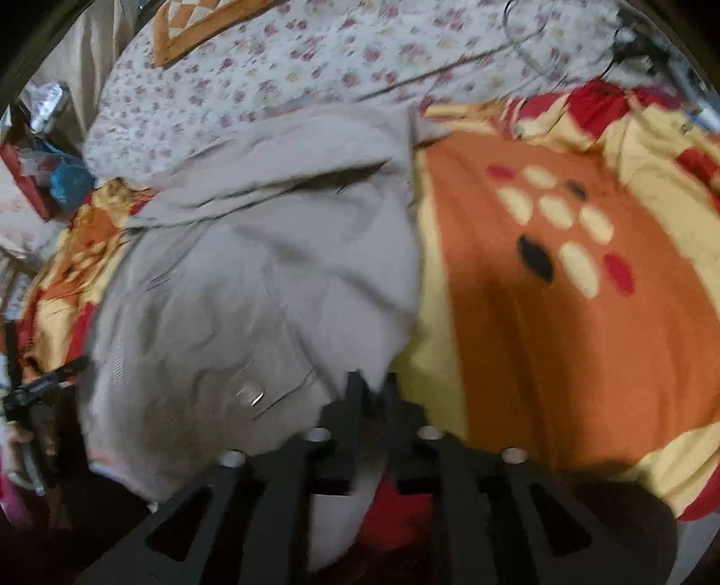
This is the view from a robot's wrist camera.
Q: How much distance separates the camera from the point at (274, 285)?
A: approximately 16.6 cm
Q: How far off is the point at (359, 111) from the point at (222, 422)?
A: approximately 29.4 cm
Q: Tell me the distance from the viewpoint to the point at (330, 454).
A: approximately 7.6 cm
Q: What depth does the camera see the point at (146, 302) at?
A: approximately 17.6 cm
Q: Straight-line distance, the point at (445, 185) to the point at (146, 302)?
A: approximately 26.1 cm
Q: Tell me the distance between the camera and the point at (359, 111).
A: approximately 23.3 cm
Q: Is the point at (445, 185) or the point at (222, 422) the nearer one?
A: the point at (222, 422)
